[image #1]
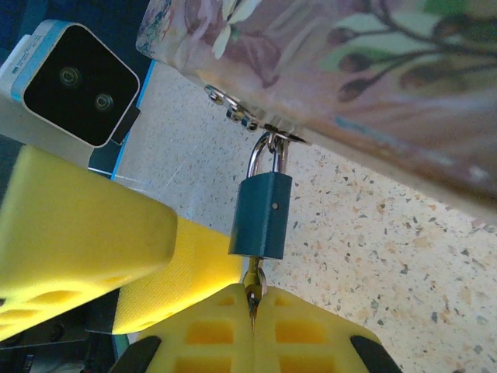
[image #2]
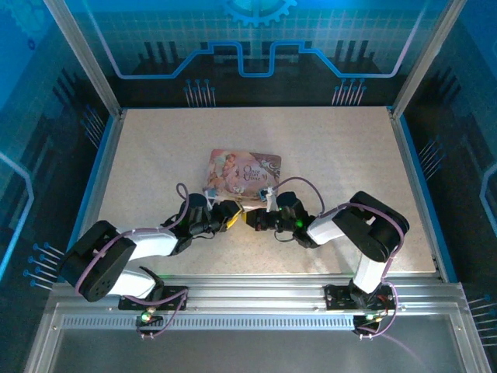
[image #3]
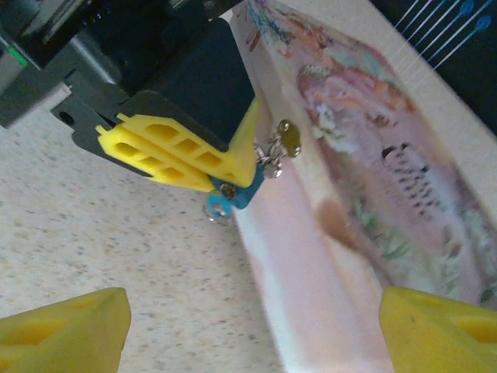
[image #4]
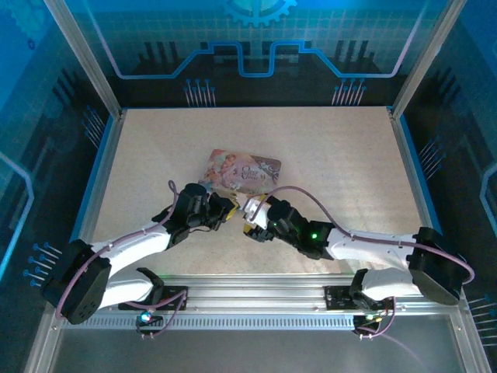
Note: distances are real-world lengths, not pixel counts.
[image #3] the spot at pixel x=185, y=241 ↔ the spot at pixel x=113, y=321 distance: 14.5 cm.
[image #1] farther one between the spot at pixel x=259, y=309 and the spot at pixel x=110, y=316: The spot at pixel x=110, y=316.
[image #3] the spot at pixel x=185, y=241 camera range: 22.9 cm.
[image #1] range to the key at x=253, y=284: 8.7 cm.
